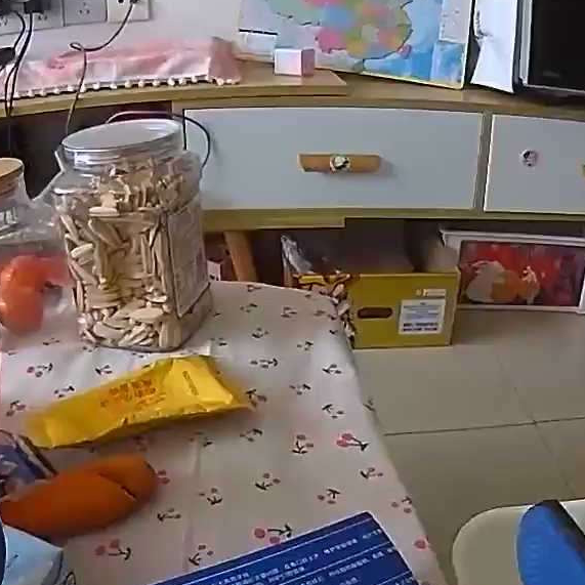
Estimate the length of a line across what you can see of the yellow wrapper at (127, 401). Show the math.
True size ≈ 12.3 cm
Edge pixels: (23, 426), (222, 379)
Size in the image = √((222 - 23)² + (426 - 379)²) = 204 px
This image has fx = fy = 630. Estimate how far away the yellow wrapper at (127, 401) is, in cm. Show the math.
Depth = focal length · true size / size in the image = 630 · 12.3 / 204 = 38.0 cm
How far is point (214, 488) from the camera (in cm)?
32.8
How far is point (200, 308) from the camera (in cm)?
46.9
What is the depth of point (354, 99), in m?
0.91
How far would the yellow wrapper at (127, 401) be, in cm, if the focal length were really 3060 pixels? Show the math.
Depth = focal length · true size / size in the image = 3060 · 12.3 / 204 = 184.5 cm
